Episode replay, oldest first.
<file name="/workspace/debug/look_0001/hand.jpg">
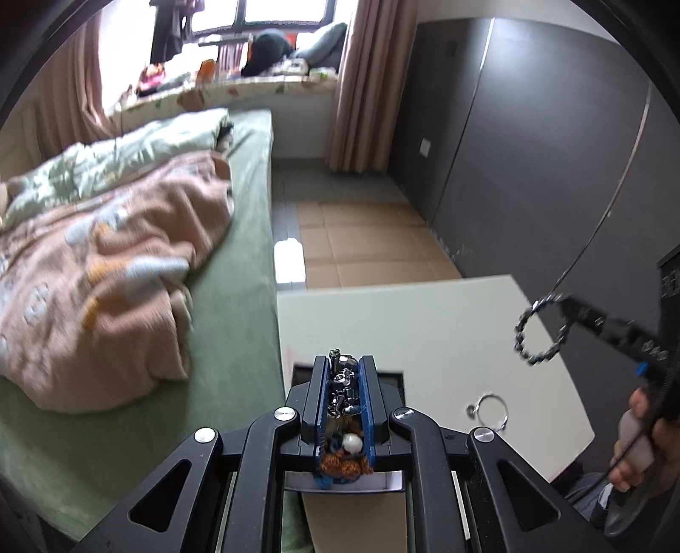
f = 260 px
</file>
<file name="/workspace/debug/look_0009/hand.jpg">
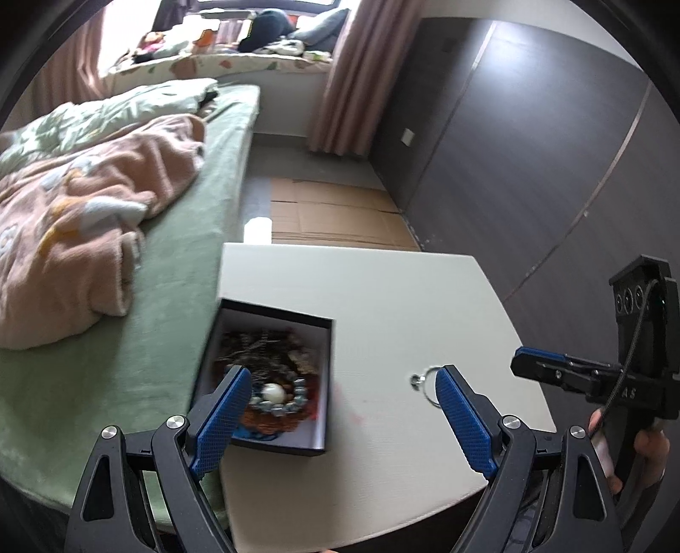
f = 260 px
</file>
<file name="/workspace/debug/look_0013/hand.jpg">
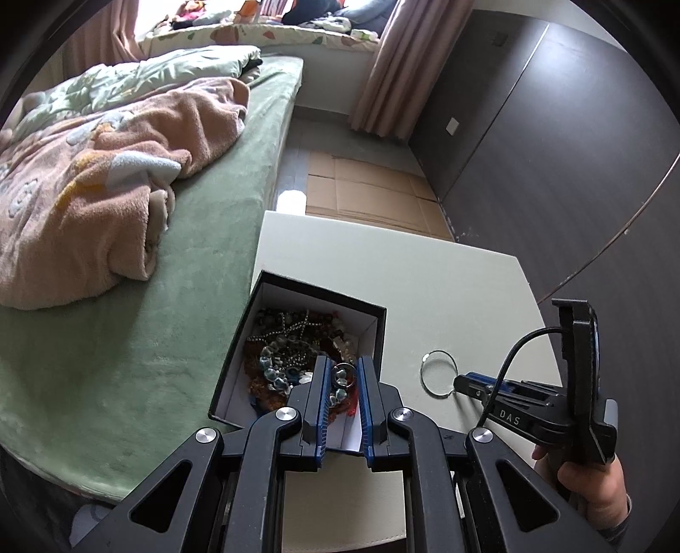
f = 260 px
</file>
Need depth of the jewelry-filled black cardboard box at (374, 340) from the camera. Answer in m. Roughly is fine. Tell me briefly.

I'd say 0.20 metres.

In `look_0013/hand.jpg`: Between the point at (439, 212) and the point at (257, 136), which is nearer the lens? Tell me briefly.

The point at (257, 136).

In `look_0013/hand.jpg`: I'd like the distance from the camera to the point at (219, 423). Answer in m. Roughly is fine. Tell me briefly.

0.18 metres or so.

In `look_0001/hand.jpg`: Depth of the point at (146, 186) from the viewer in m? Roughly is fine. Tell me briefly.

0.35 metres or so.

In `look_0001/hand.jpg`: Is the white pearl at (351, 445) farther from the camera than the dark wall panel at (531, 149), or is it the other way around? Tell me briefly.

The dark wall panel is further away.

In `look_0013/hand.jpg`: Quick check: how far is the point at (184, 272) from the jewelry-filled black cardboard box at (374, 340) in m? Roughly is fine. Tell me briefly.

My estimate is 0.20 metres.

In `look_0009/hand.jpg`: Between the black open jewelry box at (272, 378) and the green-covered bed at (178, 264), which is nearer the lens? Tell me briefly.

That would be the black open jewelry box.

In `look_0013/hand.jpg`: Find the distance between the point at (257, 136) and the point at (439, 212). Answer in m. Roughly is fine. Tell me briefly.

~1.03 metres

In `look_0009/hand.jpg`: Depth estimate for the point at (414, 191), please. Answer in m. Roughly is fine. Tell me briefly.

Its depth is about 1.21 metres.

